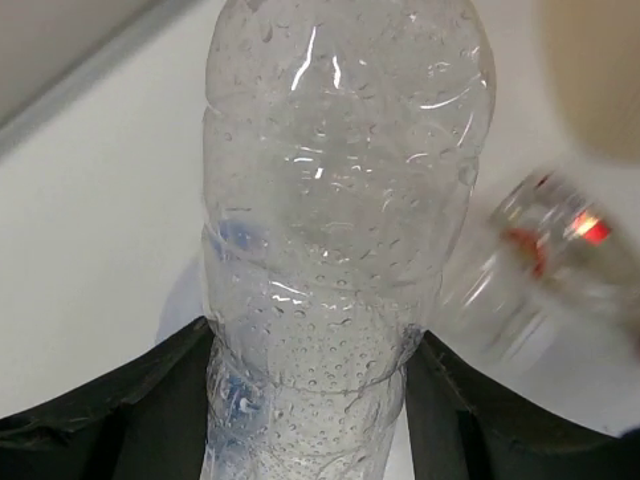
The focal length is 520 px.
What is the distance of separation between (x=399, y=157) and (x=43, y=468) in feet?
0.369

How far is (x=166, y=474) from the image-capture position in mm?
101

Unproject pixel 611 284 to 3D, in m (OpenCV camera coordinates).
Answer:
(0.189, 0.029, 0.329)

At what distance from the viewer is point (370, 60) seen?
0.141 m

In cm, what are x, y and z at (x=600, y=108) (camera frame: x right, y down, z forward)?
(21.6, -10.1, 39.9)

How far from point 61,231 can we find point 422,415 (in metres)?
0.467

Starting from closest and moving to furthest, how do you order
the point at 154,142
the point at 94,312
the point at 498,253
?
the point at 498,253 → the point at 94,312 → the point at 154,142

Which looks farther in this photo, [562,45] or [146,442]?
[562,45]

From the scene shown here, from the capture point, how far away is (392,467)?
1.183ft

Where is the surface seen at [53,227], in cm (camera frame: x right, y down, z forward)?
(-25.3, -1.2, 49.9)

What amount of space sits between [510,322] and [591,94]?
18.9 cm

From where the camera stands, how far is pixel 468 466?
75 mm

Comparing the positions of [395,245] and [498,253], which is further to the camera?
[498,253]

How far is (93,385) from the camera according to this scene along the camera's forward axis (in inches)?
3.63

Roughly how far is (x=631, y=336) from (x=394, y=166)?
27.0cm

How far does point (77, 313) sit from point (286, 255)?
37.5 centimetres

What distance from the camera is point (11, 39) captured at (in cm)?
50.4

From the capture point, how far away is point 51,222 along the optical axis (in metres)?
0.502

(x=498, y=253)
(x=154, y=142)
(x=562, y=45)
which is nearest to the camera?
(x=498, y=253)

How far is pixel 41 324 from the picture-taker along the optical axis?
1.541 feet

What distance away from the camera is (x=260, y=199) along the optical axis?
0.510 ft

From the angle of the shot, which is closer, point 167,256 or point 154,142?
point 167,256

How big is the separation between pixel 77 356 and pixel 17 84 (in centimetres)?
28.9
